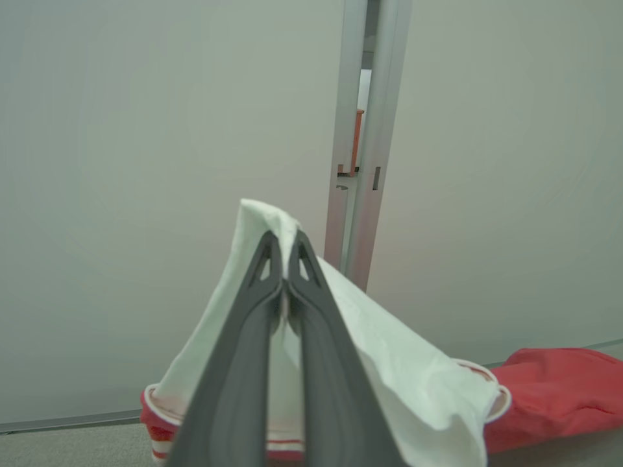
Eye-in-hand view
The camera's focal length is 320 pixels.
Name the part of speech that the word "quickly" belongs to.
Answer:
The word "quickly" is an adverb.
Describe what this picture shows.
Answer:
A dark grey gripper pinches and lifts a white piece of fabric with red parts in front of pale grey panels with a narrow gap between them.
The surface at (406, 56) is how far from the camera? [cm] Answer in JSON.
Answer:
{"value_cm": 41.3}
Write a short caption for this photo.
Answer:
A gripper holds up red and white fabric in front of pale panels.
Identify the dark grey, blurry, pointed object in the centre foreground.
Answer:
It appears to be the robot's gripper, with its two jaws meeting at the tip.
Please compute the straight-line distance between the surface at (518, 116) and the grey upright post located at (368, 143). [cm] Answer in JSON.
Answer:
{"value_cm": 23.2}
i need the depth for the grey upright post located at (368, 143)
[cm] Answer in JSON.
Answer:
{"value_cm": 44.9}
